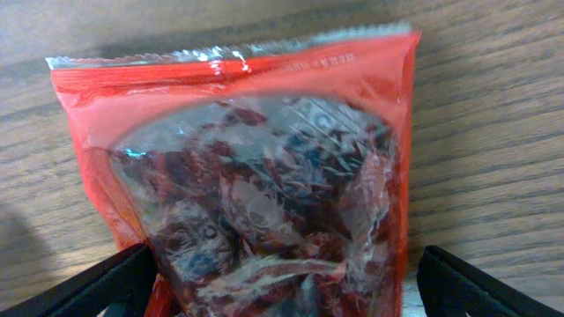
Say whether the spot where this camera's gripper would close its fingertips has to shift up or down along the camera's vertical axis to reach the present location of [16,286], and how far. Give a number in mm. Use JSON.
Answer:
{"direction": "down", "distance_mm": 21}

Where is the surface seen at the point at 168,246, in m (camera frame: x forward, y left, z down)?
(0.083, 0.034, 0.025)

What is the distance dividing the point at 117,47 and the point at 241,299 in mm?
103

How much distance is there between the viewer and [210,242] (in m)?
0.08

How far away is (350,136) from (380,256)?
3.5cm

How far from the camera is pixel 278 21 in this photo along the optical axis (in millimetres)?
102

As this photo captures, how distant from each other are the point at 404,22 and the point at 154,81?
8.4cm

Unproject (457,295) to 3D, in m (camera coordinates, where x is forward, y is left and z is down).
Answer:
(0.075, -0.046, 0.036)

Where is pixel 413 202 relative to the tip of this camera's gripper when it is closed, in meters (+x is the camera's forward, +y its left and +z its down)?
(0.004, -0.046, -0.018)

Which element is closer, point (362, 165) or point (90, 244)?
point (362, 165)

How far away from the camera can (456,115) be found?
0.315 ft

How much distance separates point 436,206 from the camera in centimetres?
9.8

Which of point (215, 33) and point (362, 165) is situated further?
point (215, 33)

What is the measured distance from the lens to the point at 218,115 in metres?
0.08

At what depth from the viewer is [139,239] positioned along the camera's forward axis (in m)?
0.09

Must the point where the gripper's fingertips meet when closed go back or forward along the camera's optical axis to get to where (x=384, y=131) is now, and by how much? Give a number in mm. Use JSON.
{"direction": "back", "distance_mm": 18}

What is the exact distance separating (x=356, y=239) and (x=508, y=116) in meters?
0.07

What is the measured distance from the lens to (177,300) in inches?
3.30

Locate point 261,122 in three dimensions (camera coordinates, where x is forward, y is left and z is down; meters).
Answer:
(0.078, 0.006, -0.010)

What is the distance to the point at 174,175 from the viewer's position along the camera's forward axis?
81mm

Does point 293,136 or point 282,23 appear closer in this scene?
point 293,136

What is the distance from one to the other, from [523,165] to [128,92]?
5.03 inches

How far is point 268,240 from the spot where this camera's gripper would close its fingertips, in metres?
0.02

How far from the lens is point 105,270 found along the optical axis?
2.86 inches

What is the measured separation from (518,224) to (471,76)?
0.173ft
